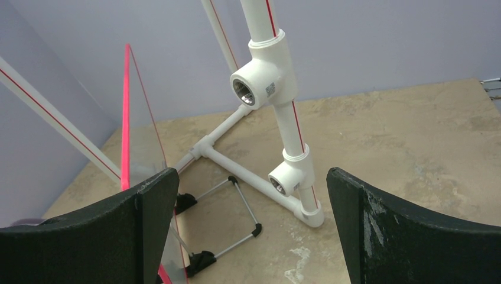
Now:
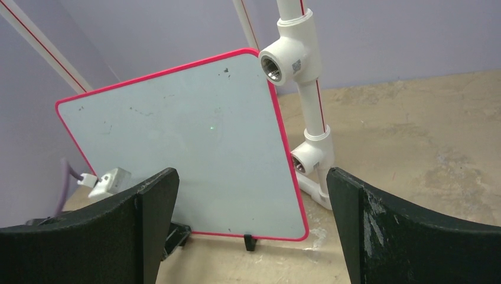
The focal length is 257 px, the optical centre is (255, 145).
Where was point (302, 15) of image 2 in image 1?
[274, 36]
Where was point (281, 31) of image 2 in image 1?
[253, 53]
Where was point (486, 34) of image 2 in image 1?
[452, 46]
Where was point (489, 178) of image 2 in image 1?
[464, 188]
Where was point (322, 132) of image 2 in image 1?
[301, 152]
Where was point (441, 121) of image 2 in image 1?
[417, 131]
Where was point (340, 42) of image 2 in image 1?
[316, 54]
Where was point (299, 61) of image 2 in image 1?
[272, 84]
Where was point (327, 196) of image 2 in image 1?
[309, 213]
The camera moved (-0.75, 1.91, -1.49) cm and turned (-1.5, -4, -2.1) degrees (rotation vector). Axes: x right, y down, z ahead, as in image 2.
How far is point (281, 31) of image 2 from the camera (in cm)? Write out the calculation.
Match in image 1: (253, 53)
Lens distortion: small
Without the rotation = (253, 53) rotated by (1.5, 4, 2.1) degrees = (275, 45)
Shift in y = 45 - 31 = 14 px
Pixels from centre = 45 - 145 = -100 px
Depth = (focal length × move down - pixels from centre × move ahead) / shift = (257 × 1.91 - (-100) × (-1.49)) / 14 = (490.87 - 149) / 14 = 341.87 / 14 = 24.4 cm
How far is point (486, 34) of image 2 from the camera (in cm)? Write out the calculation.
Match in image 1: (452, 46)
Lens distortion: small
Without the rotation = (452, 46) rotated by (1.5, 4, 2.1) degrees = (488, 40)
Shift in y = 40 - 34 = 6 px, too small to triangulate
Depth ≈ 50.8 cm
